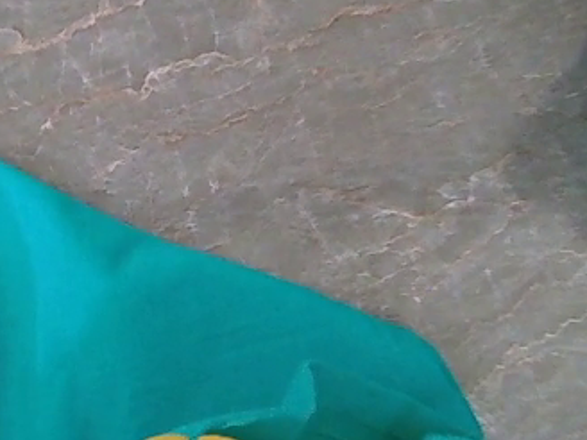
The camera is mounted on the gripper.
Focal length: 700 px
Depth to point (269, 185), please.
Options: 106.3 centimeters | 55.1 centimeters | 28.5 centimeters | 14.8 centimeters
28.5 centimeters
Okay, point (364, 392) versus point (88, 135): which one's closer to the camera?
Options: point (364, 392) | point (88, 135)
point (364, 392)
Tell me the distance from the camera to point (195, 292).
Options: 27.5 centimeters | 12.6 centimeters
27.5 centimeters
Give me the depth of point (323, 270).
Options: 15.0 centimeters | 51.1 centimeters | 27.7 centimeters | 94.3 centimeters
27.7 centimeters
